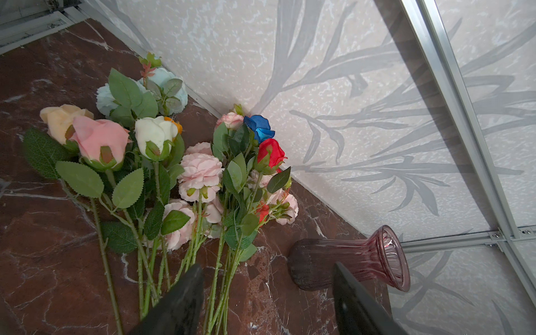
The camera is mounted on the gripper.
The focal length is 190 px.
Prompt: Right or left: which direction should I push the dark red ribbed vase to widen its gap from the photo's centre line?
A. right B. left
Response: A

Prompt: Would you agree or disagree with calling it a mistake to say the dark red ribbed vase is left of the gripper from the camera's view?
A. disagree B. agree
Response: B

